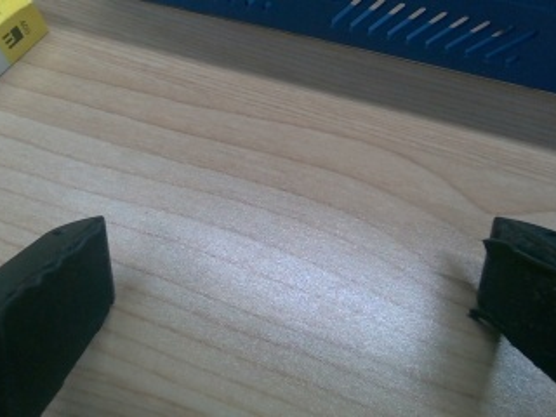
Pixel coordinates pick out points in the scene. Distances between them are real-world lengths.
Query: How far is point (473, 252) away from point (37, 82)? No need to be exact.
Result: The straight-line distance between point (473, 252) and point (37, 82) is 6 inches.
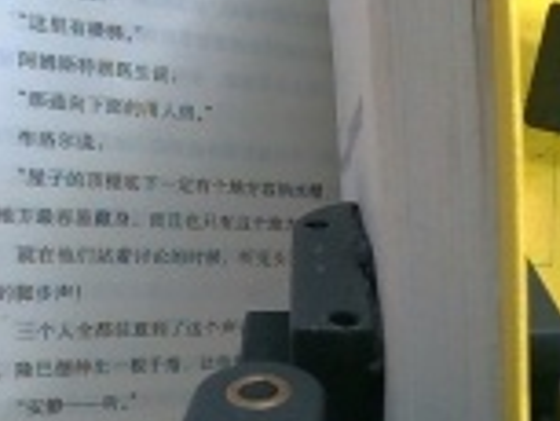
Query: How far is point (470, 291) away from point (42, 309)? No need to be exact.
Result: The straight-line distance between point (470, 291) and point (42, 309) is 3 inches.
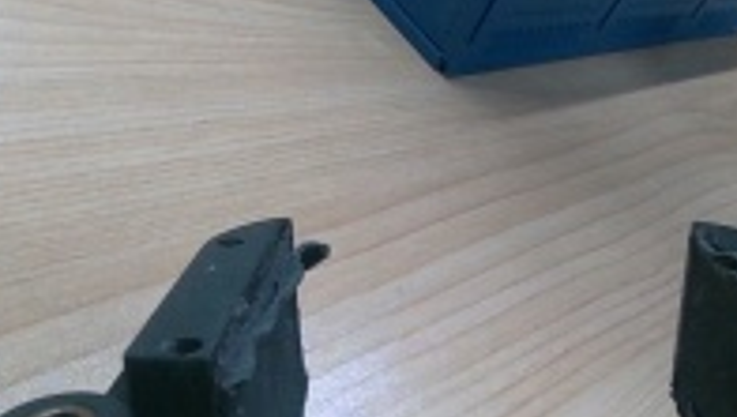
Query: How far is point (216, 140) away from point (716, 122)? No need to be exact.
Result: The straight-line distance between point (216, 140) and point (716, 122) is 9 inches.
